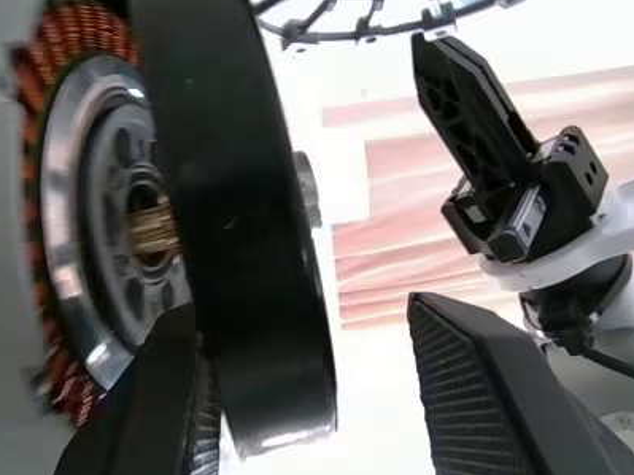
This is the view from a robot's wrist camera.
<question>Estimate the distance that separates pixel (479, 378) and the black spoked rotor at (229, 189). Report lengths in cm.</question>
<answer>Somewhere around 3.7cm.</answer>
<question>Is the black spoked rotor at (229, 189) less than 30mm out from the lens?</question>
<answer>no</answer>
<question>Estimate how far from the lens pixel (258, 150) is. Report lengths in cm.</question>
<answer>Close to 6.9cm.</answer>
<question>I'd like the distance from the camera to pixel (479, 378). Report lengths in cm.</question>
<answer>The depth is 7.6cm.</answer>
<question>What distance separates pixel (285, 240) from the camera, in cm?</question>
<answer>I'd estimate 6.9cm.</answer>
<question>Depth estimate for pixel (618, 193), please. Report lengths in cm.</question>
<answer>I'd say 24.6cm.</answer>
